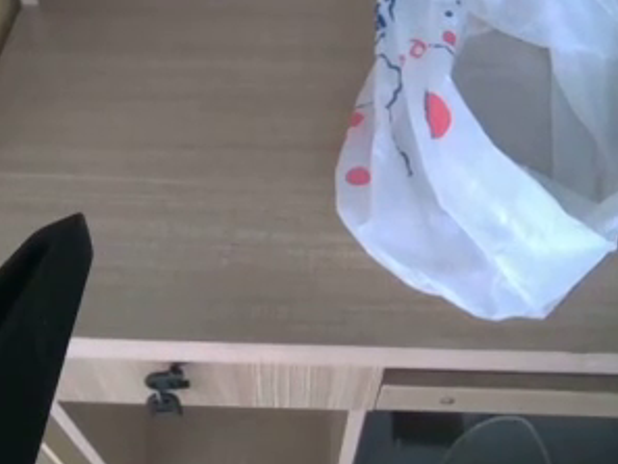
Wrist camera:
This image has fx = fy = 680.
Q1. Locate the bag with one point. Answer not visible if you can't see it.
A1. <519, 123>

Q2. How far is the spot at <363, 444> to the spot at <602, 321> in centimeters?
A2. 71 centimetres

